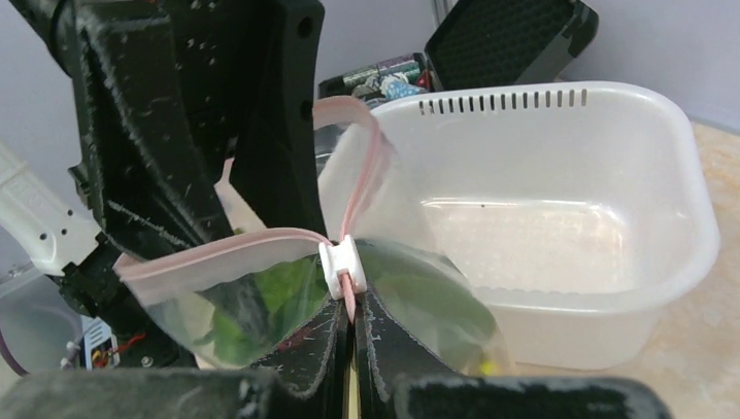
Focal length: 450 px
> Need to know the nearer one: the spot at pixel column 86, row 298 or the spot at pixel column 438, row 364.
the spot at pixel column 438, row 364
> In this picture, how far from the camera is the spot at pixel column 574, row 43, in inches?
20.9 inches
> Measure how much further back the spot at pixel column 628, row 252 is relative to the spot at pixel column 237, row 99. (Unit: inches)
11.6 inches
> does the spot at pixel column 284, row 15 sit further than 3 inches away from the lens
yes
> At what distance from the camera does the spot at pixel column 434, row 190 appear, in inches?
23.8 inches
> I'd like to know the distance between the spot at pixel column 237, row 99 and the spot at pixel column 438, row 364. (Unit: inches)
5.7 inches
